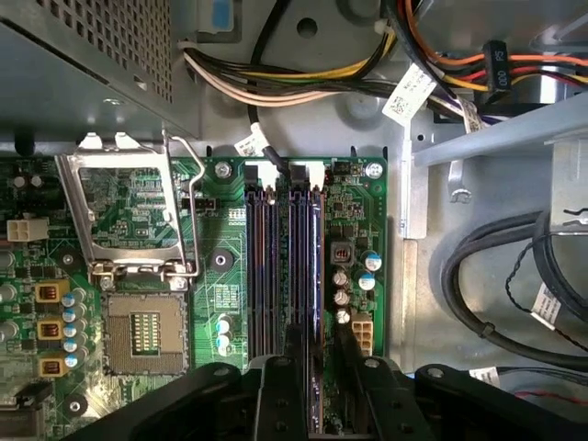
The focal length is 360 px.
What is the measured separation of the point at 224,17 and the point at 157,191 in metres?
0.091

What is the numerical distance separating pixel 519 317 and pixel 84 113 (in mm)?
223

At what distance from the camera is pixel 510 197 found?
0.617 ft

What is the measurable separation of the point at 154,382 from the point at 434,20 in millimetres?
204

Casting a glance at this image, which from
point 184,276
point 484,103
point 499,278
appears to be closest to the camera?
point 484,103

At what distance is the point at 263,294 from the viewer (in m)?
0.164

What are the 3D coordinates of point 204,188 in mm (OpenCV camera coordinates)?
(-43, -17, 174)

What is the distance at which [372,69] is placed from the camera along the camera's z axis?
0.167 meters

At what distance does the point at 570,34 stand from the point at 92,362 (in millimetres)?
261

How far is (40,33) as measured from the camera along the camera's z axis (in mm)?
66

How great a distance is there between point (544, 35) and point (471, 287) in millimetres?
121

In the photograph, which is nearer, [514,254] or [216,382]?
[216,382]

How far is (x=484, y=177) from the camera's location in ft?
0.617

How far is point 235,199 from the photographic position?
0.573 ft

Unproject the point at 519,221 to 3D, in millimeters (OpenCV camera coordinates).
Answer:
(111, -1, 178)

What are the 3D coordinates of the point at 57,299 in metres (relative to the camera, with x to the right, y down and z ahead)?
(-0.112, 0.036, 0.170)

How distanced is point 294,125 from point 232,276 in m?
0.081

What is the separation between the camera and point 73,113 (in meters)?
0.120

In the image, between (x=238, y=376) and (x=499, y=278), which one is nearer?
(x=238, y=376)

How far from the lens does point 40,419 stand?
0.599 ft

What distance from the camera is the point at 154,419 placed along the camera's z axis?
81 millimetres

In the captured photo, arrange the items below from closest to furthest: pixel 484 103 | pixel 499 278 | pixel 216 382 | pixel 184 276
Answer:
pixel 216 382
pixel 484 103
pixel 184 276
pixel 499 278
